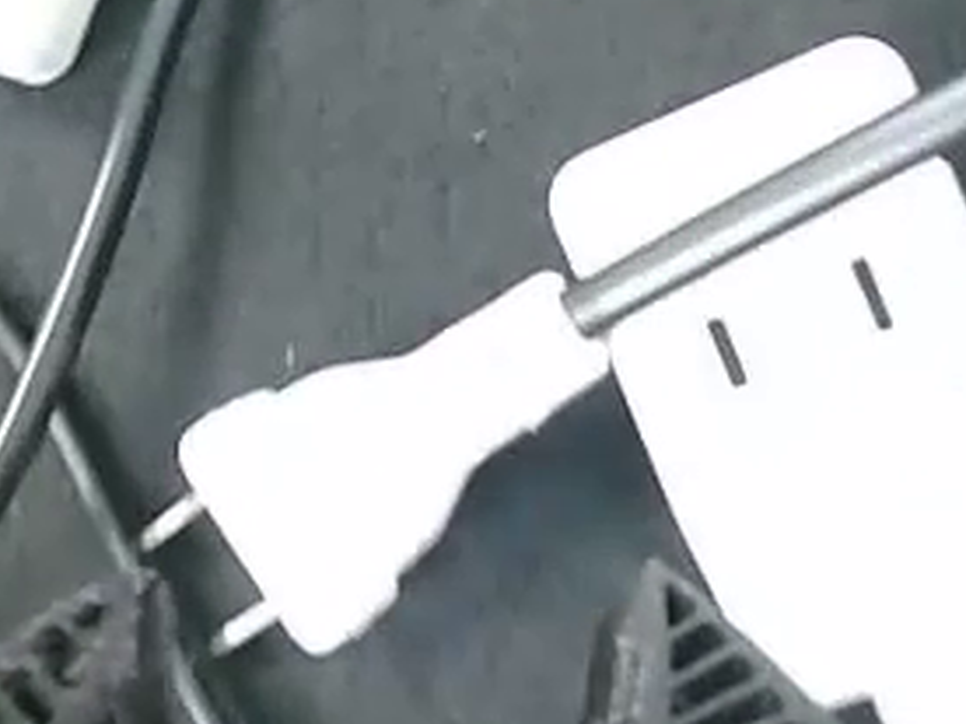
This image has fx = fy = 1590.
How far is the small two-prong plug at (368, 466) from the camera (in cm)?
14.3
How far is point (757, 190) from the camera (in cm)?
12.8
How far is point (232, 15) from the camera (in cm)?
16.0
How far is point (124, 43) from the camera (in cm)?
16.3
